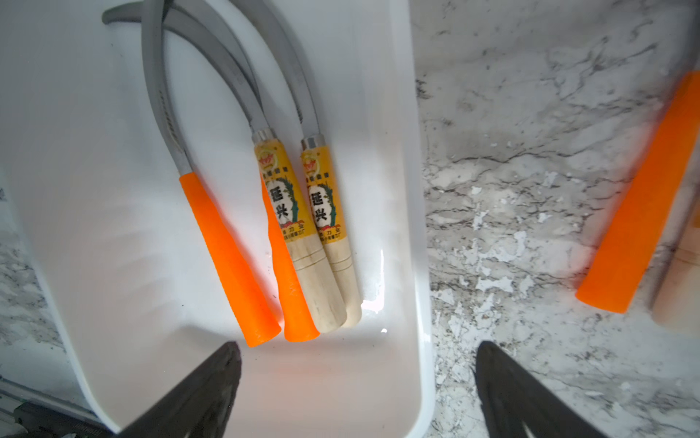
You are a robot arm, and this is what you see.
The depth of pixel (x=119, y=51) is 18.9 centimeters.
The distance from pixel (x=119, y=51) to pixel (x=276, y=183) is 16.5 centimeters.
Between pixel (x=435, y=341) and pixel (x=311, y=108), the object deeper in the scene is pixel (x=435, y=341).
